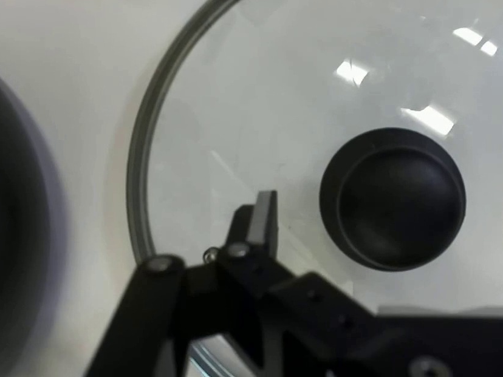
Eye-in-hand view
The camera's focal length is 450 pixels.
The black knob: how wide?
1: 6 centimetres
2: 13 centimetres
1
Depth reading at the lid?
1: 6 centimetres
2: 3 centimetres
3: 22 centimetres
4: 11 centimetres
3
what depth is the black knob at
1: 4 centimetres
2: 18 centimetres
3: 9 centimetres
2
